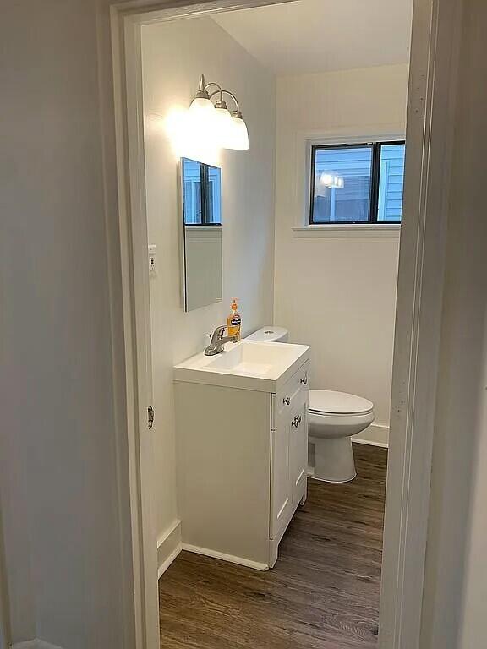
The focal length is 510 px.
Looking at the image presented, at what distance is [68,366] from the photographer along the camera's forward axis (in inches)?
58.6

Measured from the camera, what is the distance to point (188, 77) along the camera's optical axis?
219 cm

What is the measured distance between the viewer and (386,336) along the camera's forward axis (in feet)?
11.0

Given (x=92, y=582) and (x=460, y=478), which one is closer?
(x=460, y=478)

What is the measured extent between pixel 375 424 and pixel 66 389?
2505 millimetres

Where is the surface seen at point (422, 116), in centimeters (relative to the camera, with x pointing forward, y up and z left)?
(107, 44, -38)

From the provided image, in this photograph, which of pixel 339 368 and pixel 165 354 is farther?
pixel 339 368

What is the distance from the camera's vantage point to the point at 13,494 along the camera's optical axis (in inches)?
65.1

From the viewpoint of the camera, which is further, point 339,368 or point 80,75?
point 339,368

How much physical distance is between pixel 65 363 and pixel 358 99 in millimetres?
2573

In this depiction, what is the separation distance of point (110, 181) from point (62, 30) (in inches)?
16.0

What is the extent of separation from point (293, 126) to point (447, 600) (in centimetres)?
289

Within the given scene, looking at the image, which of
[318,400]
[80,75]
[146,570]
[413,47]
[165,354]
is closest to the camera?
[413,47]

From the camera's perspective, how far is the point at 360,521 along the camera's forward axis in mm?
2619

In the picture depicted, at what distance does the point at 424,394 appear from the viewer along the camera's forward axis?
113cm

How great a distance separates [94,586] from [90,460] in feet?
1.37

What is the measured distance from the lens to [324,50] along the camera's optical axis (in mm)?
2805

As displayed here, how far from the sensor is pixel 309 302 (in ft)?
11.5

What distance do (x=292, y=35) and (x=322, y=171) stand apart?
1011 millimetres

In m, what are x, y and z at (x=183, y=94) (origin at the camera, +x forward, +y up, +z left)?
(2.15, 0.97, 0.26)

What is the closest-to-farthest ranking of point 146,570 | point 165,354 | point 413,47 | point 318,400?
point 413,47 → point 146,570 → point 165,354 → point 318,400

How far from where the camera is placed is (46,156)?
4.57ft

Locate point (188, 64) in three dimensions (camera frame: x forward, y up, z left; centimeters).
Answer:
(217, 110, 24)
